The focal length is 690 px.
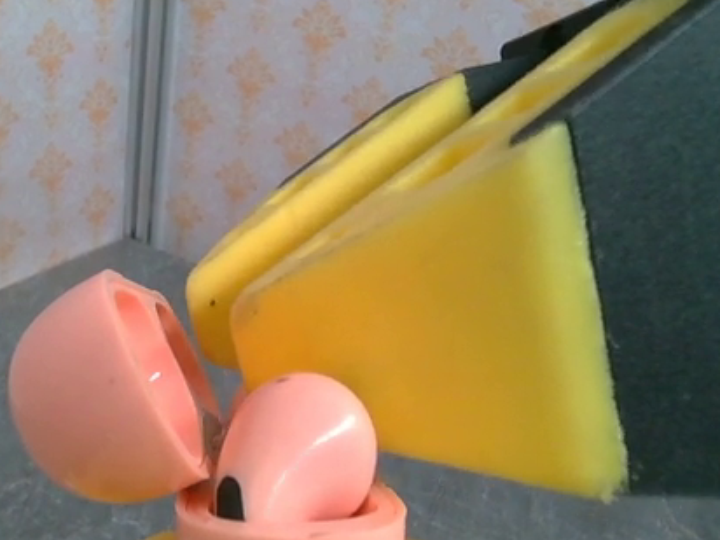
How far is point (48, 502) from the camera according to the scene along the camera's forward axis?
0.44 meters

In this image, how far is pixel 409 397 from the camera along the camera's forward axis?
6.9 centimetres

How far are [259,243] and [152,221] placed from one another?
2.612 ft

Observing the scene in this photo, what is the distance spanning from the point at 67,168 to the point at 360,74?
335 millimetres

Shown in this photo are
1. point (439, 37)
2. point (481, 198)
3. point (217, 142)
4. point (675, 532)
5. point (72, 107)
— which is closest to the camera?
point (481, 198)

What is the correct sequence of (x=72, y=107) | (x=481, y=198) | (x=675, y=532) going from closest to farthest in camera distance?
(x=481, y=198), (x=675, y=532), (x=72, y=107)

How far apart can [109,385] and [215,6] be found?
768 mm

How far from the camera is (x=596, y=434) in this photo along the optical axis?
6.3cm

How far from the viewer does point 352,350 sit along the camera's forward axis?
0.07 meters

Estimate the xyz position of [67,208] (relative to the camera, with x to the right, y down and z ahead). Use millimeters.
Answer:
(-334, -71, 757)

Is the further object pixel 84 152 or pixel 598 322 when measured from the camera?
pixel 84 152

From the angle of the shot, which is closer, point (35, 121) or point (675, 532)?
point (675, 532)

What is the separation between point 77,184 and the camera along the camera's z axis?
76.1 cm

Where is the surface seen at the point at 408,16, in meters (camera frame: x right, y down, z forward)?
(0.043, -0.238, 0.674)

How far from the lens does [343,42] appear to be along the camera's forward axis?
70.6 cm

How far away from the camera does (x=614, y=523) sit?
0.55 meters

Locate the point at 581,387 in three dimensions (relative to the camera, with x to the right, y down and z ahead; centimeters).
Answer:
(1.9, 1.0, 6.2)

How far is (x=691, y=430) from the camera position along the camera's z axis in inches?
2.60

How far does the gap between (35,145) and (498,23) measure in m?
0.47

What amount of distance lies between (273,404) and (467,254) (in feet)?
0.07

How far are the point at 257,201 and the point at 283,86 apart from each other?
0.446 ft

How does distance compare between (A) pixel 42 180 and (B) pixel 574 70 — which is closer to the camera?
(B) pixel 574 70

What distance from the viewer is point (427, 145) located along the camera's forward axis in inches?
4.58
